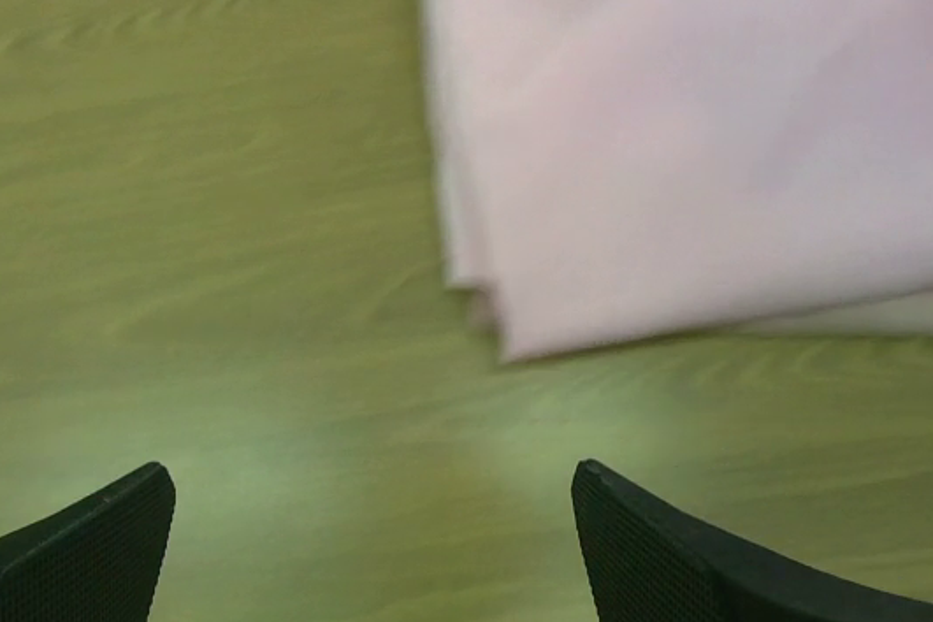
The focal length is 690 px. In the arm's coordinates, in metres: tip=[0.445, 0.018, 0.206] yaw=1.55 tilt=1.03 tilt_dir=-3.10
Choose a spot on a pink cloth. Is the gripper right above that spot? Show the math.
Pink cloth: pixel (682, 144)
Where the gripper would land: (424, 486)
Gap right in the picture ≈ 0.121 m
Gap up in the picture ≈ 0.152 m
Picture right, in the arm's axes = (cos(yaw), sin(yaw)) = (cos(1.55), sin(1.55)) = (0.021, 1.000)
Picture up, in the arm's axes = (-sin(yaw), cos(yaw)) = (-1.000, 0.021)
Move = gap right * picture right + gap up * picture up = 0.121 * (0.021, 1.000) + 0.152 * (-1.000, 0.021) = (-0.149, 0.124) m
Goal = tip + move = (0.445, 0.018) + (-0.149, 0.124) = (0.296, 0.142) m
Distance to move = sqrt((-0.149)^2 + 0.124^2) = 0.194 m
Lined up (within 0.02 m)? 0.194 >= 0.02, so no
